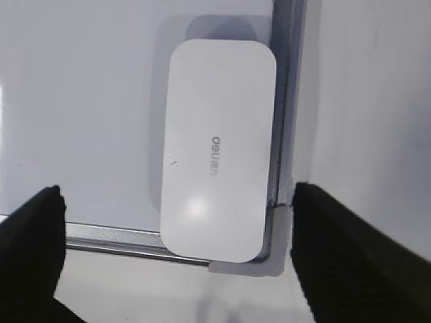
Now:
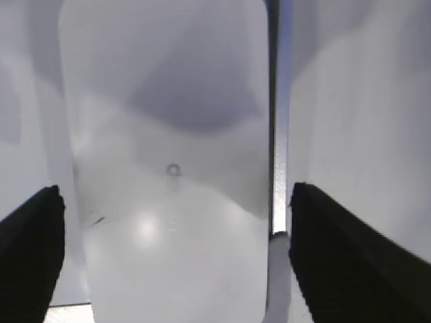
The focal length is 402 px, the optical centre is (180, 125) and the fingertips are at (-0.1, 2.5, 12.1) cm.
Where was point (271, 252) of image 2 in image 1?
[272, 213]
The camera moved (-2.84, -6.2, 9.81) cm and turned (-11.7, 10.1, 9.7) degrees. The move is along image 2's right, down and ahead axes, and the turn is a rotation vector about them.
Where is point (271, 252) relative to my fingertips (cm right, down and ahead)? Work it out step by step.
In image 1: (272, 213)
Lens distortion: small
Corrected for the turn = (272, 213) rotated by (11.7, -10.1, -9.7) degrees = (205, 119)
Disparity in y = 119 - 252 = -133 px
Pixels from centre = 119 - 125 = -6 px
Depth = (focal length * move down - pixels from centre * move ahead) / disparity = (402 * (-6.2) - (-6) * 9.81) / (-133) = (-2492.4 - (-58.86)) / (-133) = -2433.54 / (-133) = 18.3 cm
Right of the camera = (x - centre x) * depth / focal length = (271 - 180) * 18.3 / 402 = 4.1 cm
Down from the camera = (y - centre y) * depth / focal length = (252 - 125) * 18.3 / 402 = 5.8 cm
From the fingertips = (right, down, depth) - fingertips = (4.1, 5.8, 18.3) - (-0.1, 2.5, 12.1) = (4.2, 3.3, 6.2) cm
Between the fingers? no
